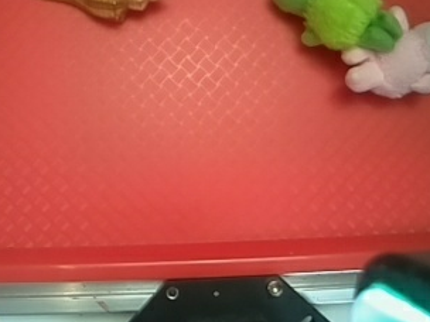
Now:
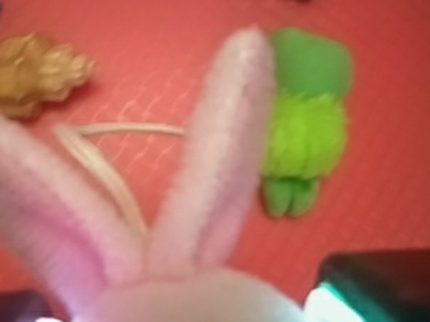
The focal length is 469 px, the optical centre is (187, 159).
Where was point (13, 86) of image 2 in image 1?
out of view
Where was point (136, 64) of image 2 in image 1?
out of view
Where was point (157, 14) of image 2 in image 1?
out of view
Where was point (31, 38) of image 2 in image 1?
out of view
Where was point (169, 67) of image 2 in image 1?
out of view
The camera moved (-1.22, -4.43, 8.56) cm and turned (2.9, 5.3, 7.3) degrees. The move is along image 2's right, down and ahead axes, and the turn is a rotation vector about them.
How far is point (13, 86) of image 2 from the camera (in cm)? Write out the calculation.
Same point in image 1: out of view, so can't triangulate
Depth by eye ≈ 17.7 cm
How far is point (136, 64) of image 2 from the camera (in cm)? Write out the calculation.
Same point in image 1: out of view, so can't triangulate
Depth by eye ≈ 20.9 cm
